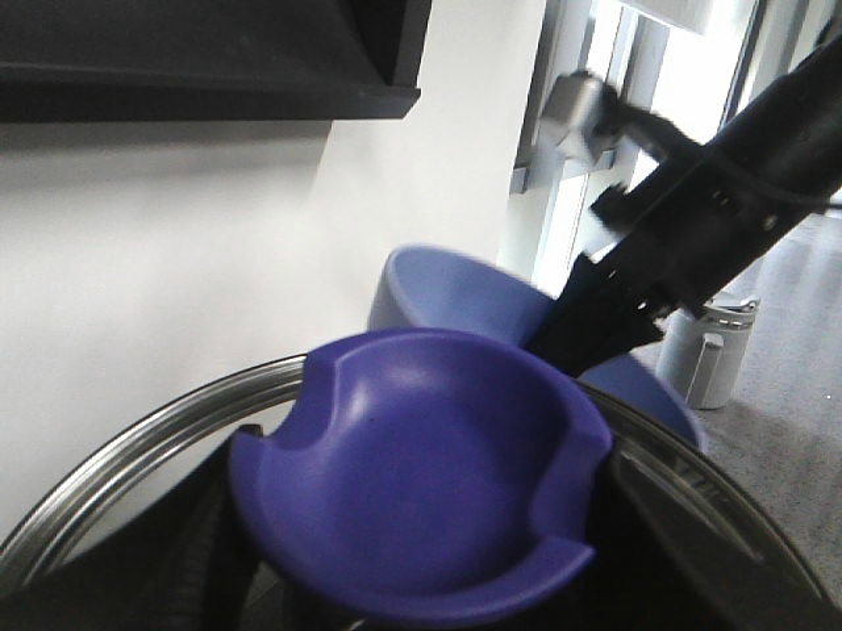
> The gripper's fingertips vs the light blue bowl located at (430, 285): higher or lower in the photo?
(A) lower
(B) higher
A
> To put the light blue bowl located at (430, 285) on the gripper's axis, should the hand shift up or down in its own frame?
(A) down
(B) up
A
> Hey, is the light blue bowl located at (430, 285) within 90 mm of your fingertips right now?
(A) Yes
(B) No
B
